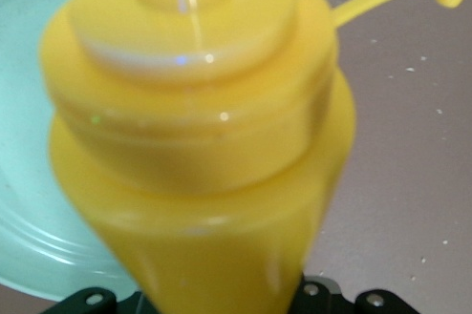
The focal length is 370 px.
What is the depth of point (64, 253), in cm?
21.4
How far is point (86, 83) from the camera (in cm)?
14.7
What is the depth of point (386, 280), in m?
0.264
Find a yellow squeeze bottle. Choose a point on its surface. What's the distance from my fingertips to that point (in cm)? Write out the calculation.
Where the fingertips would meet: at (246, 261), depth ≈ 16.4 cm
Yellow squeeze bottle: at (202, 138), depth ≈ 14.5 cm
Forward = object depth - fingertip depth = 14.5 - 16.4 = -1.9 cm
Right of the fingertips ≈ -1.6 cm
Down from the fingertips ≈ -5.5 cm
Straight-line distance = √(forward² + right² + down²) = √((-1.9)² + (-1.6)² + (-5.5)²) = 6.0 cm
